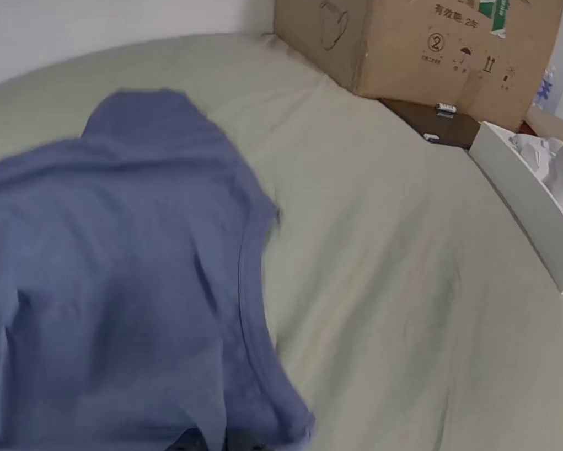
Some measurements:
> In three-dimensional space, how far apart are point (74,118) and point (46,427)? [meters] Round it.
Roughly 0.48 meters.
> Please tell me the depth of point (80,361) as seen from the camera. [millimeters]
It's roughly 164 millimeters from the lens.
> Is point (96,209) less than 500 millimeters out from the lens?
yes
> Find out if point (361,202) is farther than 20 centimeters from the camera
yes
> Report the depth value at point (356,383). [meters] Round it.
I'd say 0.19 meters.
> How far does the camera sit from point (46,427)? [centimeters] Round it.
About 13 centimeters.
